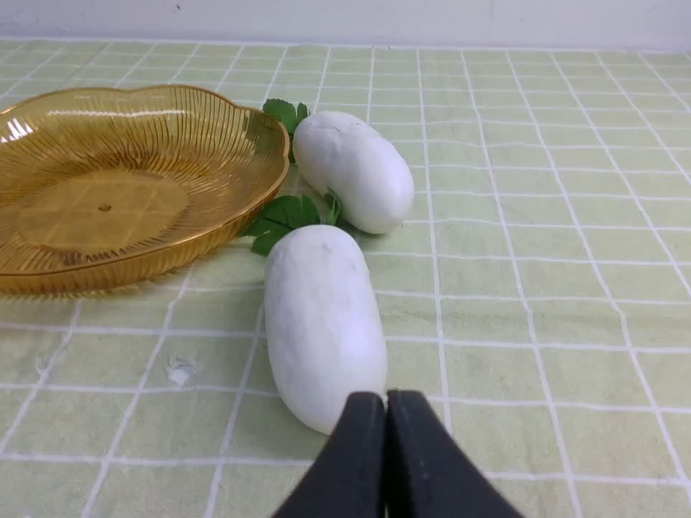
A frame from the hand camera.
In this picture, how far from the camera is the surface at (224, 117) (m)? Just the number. 0.501
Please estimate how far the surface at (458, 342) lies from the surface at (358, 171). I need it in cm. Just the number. 12.4
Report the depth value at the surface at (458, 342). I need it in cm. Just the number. 33.5
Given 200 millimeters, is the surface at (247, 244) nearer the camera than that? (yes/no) no
